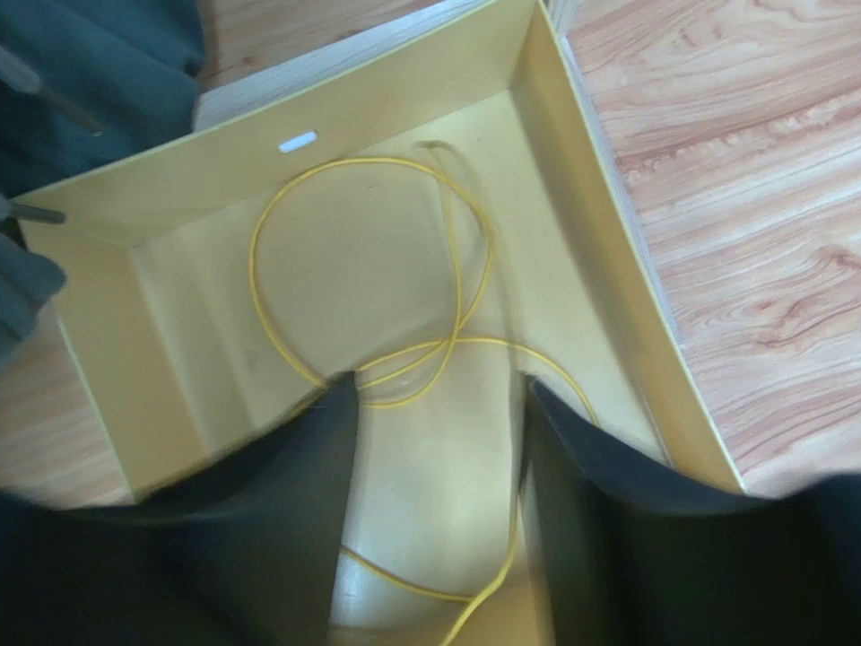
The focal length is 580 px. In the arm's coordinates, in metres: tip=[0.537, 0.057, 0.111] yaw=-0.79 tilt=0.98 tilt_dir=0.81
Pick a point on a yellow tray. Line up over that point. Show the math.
Yellow tray: at (360, 89)
Spot straight below the gripper: (452, 383)
Error right in the picture: about -0.027 m
Error up in the picture: about 0.100 m
Picture right, in the arm's axes = (cos(yaw), sin(yaw)) = (cos(-0.79), sin(-0.79)) = (0.704, -0.710)
Picture up, in the arm's axes = (-sin(yaw), cos(yaw)) = (0.710, 0.704)
Move = error right * picture right + error up * picture up = -0.027 * (0.704, -0.710) + 0.100 * (0.710, 0.704) = (0.052, 0.090) m
Target = tip + move = (0.537, 0.057) + (0.052, 0.090) = (0.589, 0.147) m
Distance to move = sqrt(0.052^2 + 0.090^2) = 0.104 m
Lined up before the move (within 0.02 m)? 0.104 >= 0.02, so no
